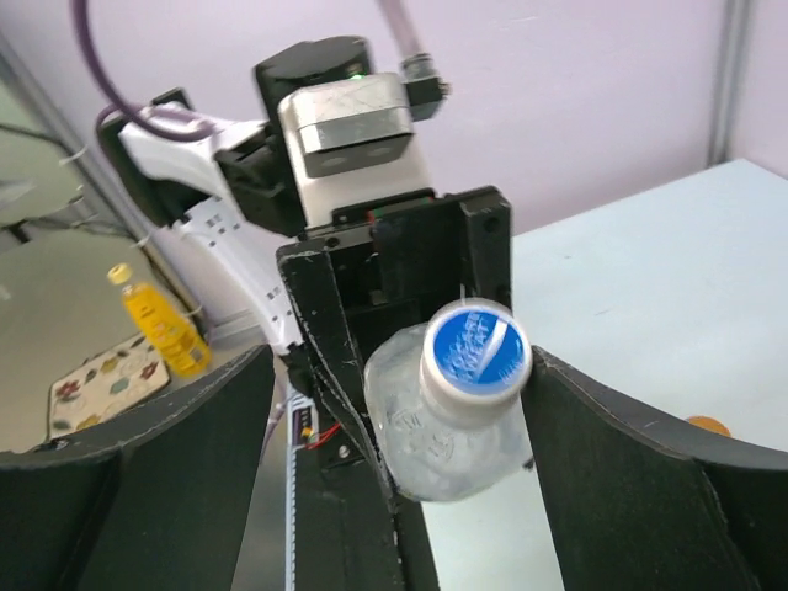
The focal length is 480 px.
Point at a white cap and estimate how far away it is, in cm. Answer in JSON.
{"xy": [477, 360], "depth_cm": 14.1}
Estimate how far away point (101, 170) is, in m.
0.727
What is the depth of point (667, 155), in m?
0.895
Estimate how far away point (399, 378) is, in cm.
17.5
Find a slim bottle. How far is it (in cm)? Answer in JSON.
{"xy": [170, 333], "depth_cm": 78.3}
